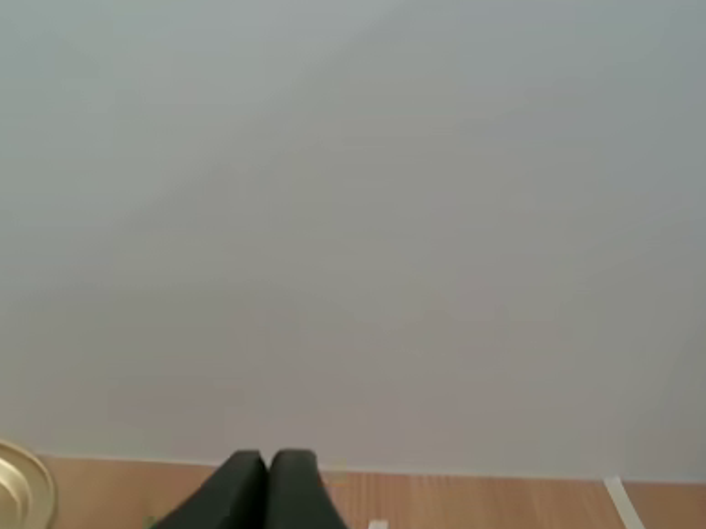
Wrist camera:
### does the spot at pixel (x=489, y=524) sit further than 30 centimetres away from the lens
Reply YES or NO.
YES

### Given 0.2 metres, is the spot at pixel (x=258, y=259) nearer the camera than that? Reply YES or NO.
NO

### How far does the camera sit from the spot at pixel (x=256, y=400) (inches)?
Roughly 19.8 inches from the viewpoint.

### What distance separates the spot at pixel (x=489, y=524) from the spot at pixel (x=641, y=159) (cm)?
About 24.9 centimetres.

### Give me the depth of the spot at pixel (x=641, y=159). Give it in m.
The spot at pixel (x=641, y=159) sits about 0.442 metres away.

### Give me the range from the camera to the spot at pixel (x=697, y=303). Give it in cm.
It's roughly 46.4 centimetres from the lens.

